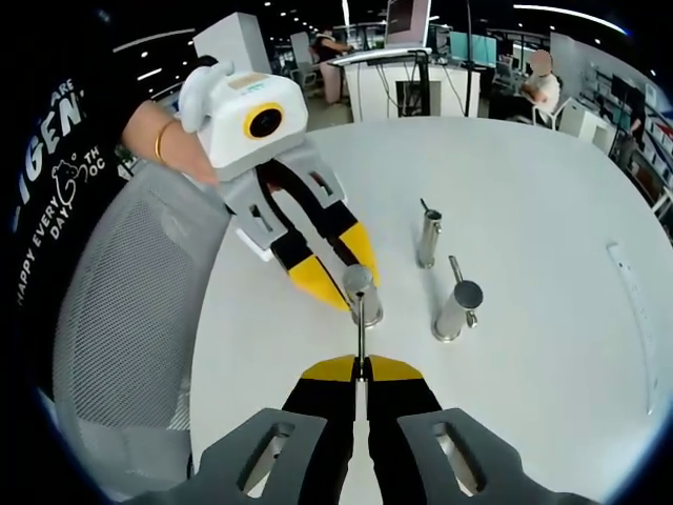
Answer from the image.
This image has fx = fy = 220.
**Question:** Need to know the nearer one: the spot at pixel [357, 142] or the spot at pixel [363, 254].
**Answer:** spot at pixel [363, 254]

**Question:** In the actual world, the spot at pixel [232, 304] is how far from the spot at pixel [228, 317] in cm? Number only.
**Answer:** 1.5

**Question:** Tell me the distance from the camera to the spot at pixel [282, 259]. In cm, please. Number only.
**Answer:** 14.1

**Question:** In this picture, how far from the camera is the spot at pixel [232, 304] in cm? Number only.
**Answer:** 21.3

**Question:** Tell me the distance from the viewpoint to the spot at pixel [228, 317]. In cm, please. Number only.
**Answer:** 20.5

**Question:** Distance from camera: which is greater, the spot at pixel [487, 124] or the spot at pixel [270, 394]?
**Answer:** spot at pixel [487, 124]

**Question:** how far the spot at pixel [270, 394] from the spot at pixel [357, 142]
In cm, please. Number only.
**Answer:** 41.3

